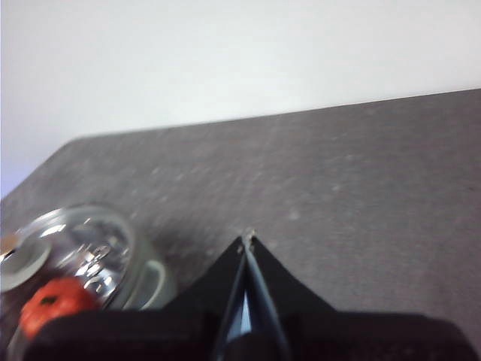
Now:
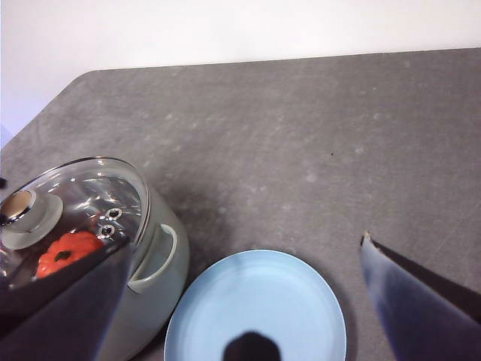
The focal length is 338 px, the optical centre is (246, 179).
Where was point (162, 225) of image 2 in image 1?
[149, 261]
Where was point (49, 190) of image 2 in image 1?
[36, 237]
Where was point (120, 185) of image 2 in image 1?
[107, 231]
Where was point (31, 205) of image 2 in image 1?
[17, 247]
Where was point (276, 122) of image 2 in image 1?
[257, 169]
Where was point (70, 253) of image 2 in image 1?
[55, 298]
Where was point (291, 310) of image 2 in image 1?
hidden
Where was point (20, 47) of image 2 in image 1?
[10, 118]
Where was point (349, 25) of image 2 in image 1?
[316, 83]
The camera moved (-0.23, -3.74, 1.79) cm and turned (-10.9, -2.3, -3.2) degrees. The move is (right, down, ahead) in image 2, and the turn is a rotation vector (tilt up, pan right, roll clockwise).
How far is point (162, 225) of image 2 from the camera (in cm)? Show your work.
Same point in image 1: (149, 261)
Lens distortion: small
With the camera's turn undone = (149, 261) rotated by (10.9, 2.3, 3.2) degrees = (163, 190)
Shift in y = 190 - 225 = -35 px
Pixels from centre = 190 - 179 = 11 px
Depth = (focal length · move down - pixels from centre · move ahead) / shift = (338 · (-3.74) - 11 · 1.79) / (-35) = (-1264.12 - 19.69) / (-35) = -1283.81 / (-35) = 36.7 cm
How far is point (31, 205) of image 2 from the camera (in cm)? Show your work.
Same point in image 1: (17, 247)
Lens distortion: small
With the camera's turn undone = (17, 247) rotated by (10.9, 2.3, 3.2) degrees = (38, 169)
Shift in y = 169 - 205 = -36 px
Pixels from centre = 169 - 179 = -10 px
Depth = (focal length · move down - pixels from centre · move ahead) / shift = (338 · (-3.74) - (-10) · 1.79) / (-36) = (-1264.12 - (-17.9)) / (-36) = -1246.22 / (-36) = 34.6 cm
